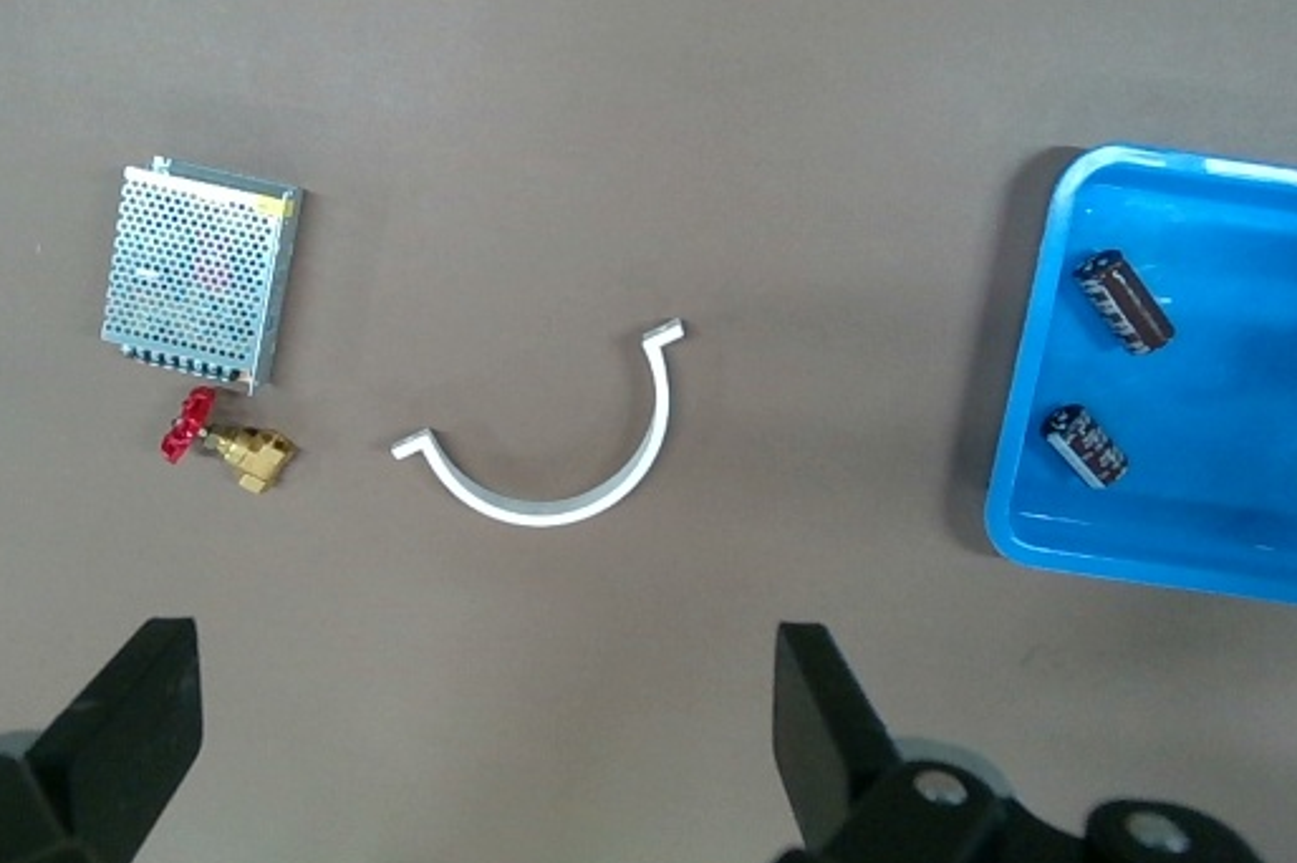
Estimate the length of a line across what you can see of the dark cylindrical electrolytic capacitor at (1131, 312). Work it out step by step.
True size ≈ 6.6 cm
Edges: (1093, 258), (1155, 347)
Apparent size = √((1155 - 1093)² + (347 - 258)²) = 108 px
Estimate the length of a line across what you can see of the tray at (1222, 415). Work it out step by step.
True size ≈ 26.2 cm
Edges: (1162, 585), (1219, 159)
Apparent size = √((1219 - 1162)² + (585 - 159)²) = 430 px
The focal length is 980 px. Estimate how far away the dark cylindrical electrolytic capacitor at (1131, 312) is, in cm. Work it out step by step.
Depth = focal length · true size / apparent size = 980 · 6.6 / 108 = 59.9 cm
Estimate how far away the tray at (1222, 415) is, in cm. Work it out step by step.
Depth = focal length · true size / apparent size = 980 · 26.2 / 430 = 59.7 cm
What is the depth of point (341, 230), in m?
0.622
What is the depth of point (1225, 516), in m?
0.626
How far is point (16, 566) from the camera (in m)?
0.665
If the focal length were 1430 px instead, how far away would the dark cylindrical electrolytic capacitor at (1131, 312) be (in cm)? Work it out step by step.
Depth = focal length · true size / apparent size = 1430 · 6.6 / 108 = 87.4 cm
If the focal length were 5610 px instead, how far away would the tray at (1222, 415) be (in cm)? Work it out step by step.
Depth = focal length · true size / apparent size = 5610 · 26.2 / 430 = 341.8 cm
